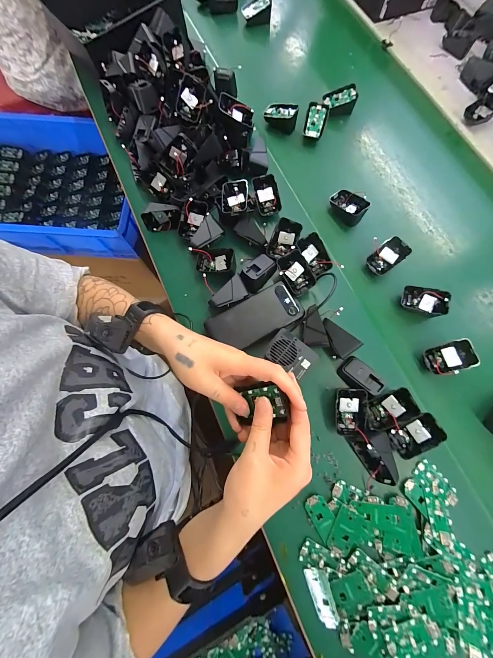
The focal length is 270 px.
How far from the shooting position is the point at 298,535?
0.39 metres

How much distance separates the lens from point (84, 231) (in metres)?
0.71

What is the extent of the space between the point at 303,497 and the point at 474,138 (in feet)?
2.63

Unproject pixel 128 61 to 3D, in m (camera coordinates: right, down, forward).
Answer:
(-0.224, -0.516, 0.501)

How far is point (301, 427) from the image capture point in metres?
0.26

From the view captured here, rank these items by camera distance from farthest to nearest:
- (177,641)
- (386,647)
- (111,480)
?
(177,641) > (386,647) > (111,480)

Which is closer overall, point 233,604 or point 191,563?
point 191,563

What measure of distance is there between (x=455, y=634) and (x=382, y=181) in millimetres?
699

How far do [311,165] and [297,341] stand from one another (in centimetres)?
40.5

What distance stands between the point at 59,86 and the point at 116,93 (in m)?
0.62

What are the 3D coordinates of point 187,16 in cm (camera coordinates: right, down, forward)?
(-15.0, -80.7, 66.2)

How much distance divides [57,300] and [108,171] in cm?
78.4

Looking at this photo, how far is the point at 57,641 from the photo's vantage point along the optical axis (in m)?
0.17

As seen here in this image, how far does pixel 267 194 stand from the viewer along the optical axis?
0.48 metres

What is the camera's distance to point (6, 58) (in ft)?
2.74

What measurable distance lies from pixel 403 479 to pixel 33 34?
1.44 m

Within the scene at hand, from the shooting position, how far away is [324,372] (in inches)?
17.02

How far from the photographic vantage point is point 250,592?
1.580 feet

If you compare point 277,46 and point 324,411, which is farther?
point 277,46

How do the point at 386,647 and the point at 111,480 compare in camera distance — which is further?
the point at 386,647

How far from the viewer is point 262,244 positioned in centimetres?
46.1

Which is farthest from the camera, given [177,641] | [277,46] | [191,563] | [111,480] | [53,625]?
[277,46]

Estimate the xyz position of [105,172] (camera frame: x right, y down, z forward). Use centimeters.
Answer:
(-47.0, -53.0, 89.9)
